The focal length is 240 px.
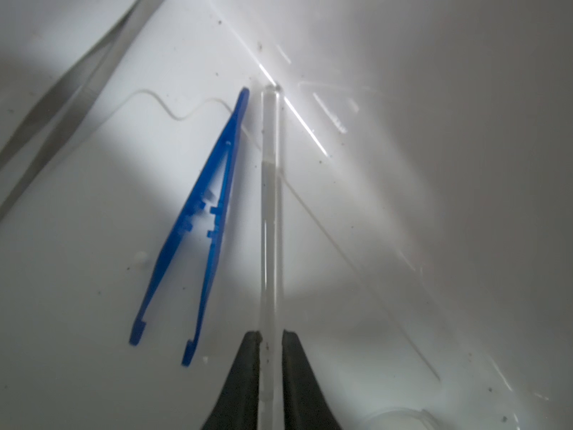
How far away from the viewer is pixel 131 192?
100 mm

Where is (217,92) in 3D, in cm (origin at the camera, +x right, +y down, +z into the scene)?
(-3.0, -4.9, 10.0)

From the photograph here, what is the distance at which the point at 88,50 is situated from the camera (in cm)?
9.1

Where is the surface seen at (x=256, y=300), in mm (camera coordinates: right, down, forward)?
(-14, 38, 114)

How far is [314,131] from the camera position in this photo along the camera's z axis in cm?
10.9

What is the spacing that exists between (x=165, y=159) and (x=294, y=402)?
0.09 metres

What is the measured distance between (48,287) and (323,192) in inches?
5.02

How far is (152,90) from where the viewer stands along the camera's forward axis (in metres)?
0.10

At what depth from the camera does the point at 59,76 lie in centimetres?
9.0

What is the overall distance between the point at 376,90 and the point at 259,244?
86 mm

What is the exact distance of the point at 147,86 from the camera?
0.10 meters

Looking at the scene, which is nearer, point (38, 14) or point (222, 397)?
point (222, 397)

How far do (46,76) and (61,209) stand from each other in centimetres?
5.0

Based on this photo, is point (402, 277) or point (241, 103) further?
point (402, 277)

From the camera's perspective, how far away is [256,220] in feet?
0.36

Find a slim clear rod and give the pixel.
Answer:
(270,223)

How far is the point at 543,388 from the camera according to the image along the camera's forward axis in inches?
5.54
